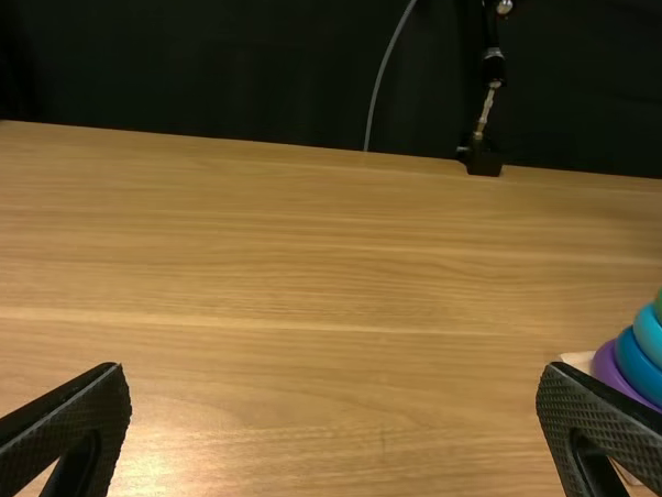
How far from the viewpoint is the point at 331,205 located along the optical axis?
47.5cm

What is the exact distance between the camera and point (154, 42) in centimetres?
58.5

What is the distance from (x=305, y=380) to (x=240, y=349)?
1.97 inches

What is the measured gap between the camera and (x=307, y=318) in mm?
325

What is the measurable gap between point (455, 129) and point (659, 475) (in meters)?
0.678

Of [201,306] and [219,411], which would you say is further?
[201,306]

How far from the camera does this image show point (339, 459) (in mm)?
236

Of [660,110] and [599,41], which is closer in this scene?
[599,41]

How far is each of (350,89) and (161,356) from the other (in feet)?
1.612

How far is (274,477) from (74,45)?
627 mm

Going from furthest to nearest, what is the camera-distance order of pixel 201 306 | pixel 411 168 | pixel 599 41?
pixel 599 41, pixel 411 168, pixel 201 306

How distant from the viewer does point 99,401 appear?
7.2 centimetres

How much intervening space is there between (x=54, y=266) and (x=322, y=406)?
0.243 metres

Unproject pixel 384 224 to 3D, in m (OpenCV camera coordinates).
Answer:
(0.056, -0.025, 0.451)

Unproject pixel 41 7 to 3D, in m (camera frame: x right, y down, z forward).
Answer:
(-0.383, -0.319, 0.555)

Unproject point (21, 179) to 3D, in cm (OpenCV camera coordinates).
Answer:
(-32.4, -7.2, 44.2)

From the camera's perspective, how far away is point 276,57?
1.988 ft

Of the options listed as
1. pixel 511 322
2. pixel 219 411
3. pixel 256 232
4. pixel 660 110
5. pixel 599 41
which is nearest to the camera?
pixel 219 411

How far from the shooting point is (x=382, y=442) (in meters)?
0.248

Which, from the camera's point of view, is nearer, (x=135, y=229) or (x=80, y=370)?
(x=80, y=370)

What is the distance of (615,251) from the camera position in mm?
464

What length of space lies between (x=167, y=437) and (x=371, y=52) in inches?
21.95

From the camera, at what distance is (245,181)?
0.496 metres
